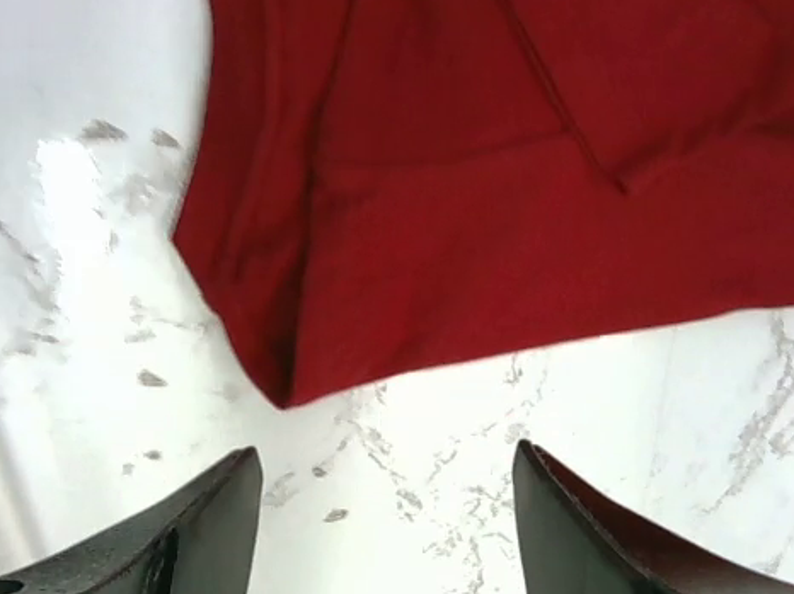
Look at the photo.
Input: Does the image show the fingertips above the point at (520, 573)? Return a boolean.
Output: True.
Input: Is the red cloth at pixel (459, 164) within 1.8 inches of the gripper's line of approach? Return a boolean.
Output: true
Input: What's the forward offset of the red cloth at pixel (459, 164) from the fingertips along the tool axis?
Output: I'd say 5.6 inches.
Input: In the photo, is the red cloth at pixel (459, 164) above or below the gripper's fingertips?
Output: In the photo, the red cloth at pixel (459, 164) is above the gripper's fingertips.
